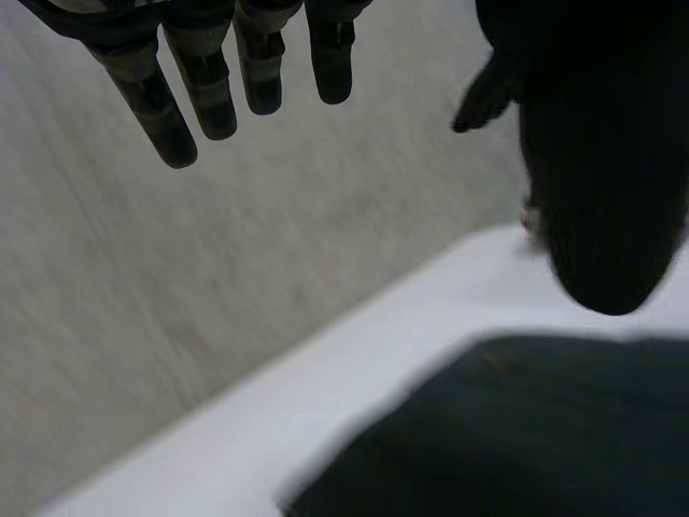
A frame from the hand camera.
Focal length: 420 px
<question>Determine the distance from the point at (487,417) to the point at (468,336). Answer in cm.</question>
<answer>14.9 cm</answer>
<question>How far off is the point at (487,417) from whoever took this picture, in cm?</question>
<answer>31.0 cm</answer>
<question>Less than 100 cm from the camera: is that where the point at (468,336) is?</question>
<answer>yes</answer>
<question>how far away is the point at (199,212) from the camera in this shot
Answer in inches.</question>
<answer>24.0 in</answer>
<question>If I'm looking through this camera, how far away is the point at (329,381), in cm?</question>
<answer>49.3 cm</answer>
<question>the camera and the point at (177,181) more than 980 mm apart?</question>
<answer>no</answer>
